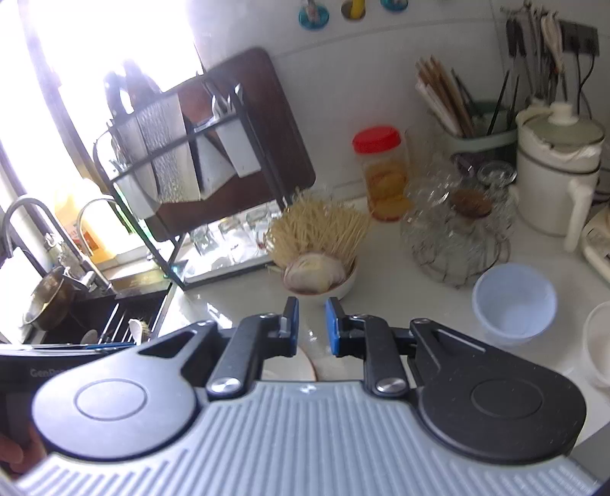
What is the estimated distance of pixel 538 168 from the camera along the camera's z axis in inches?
13.01

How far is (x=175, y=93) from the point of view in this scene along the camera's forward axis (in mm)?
356

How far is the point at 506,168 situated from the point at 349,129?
31.6cm

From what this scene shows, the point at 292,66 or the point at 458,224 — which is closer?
the point at 458,224

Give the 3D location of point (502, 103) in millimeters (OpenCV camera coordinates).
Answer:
(418, -283, 457)

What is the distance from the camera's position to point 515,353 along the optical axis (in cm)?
26.4

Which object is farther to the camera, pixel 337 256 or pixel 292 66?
pixel 292 66

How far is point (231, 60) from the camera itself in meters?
0.440

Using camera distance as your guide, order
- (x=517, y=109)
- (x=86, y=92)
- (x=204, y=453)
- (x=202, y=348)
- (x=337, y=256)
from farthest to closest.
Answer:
(x=86, y=92)
(x=517, y=109)
(x=337, y=256)
(x=202, y=348)
(x=204, y=453)

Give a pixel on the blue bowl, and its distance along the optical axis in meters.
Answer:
(515,301), 0.312 meters

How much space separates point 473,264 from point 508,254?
0.074 meters

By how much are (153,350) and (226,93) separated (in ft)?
1.424

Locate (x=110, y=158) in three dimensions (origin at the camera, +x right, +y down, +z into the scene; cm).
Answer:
(-36.2, -13.9, 40.9)

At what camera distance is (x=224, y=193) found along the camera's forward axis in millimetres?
534

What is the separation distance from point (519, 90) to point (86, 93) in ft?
3.714

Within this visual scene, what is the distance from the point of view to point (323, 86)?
1.616ft

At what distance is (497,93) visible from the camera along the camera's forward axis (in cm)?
46.5

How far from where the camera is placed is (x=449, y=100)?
1.337 feet
